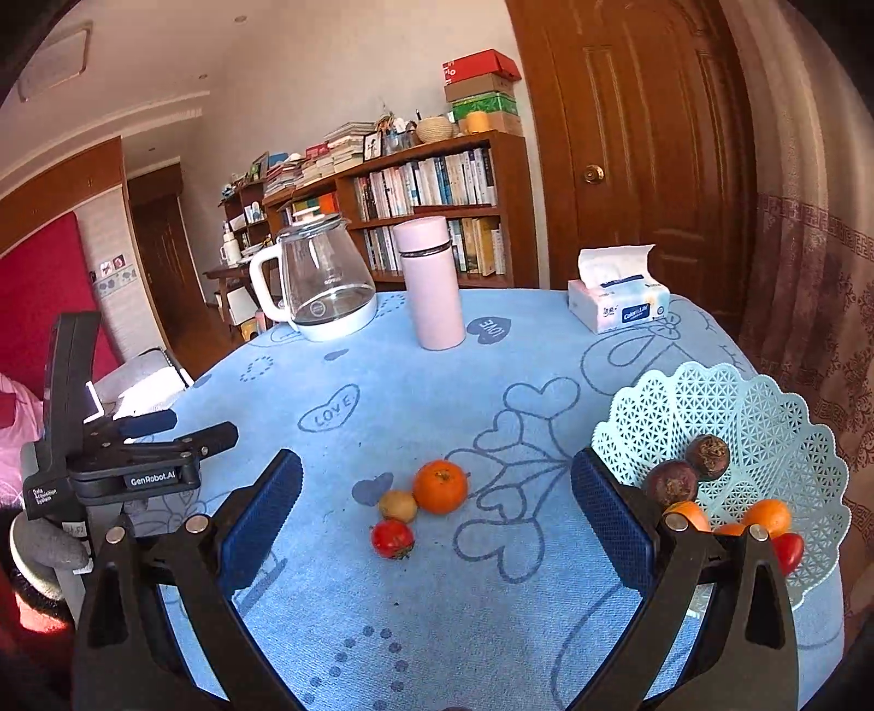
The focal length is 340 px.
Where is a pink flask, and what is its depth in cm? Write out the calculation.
Position in the image: (432, 285)
Endpoints: (405, 289), (457, 279)
Apparent size = √((457 - 405)² + (289 - 279)²) = 53 px
True size ≈ 6.4 cm
Distance from the camera = focal length × true size / apparent size = 340 × 6.4 / 53 = 41.1 cm
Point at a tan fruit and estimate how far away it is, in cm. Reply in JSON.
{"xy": [397, 505], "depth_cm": 21.7}
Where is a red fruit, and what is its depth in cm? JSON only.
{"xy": [392, 539], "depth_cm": 19.3}
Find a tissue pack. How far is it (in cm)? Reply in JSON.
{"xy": [618, 301], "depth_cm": 37.7}
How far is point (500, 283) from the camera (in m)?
1.165
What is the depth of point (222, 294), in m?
2.716
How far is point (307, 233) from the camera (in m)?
0.453
